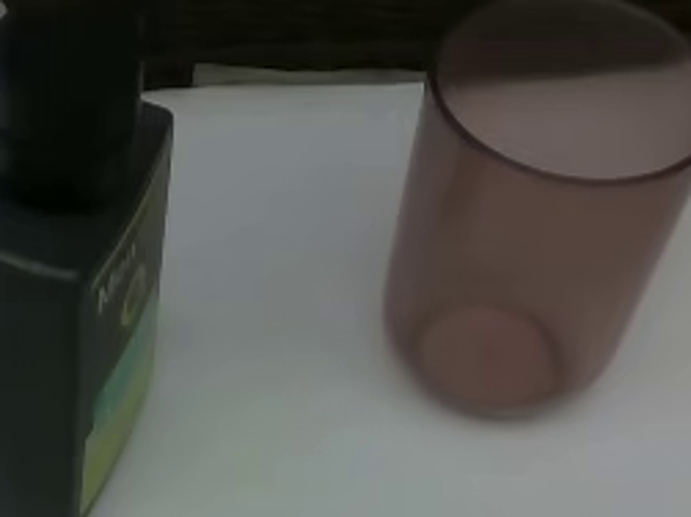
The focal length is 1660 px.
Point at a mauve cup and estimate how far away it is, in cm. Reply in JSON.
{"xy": [573, 111], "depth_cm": 41.4}
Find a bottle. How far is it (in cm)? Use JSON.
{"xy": [61, 215], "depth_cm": 34.7}
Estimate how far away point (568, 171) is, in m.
0.416
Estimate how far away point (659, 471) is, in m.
0.443
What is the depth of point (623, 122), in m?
0.407
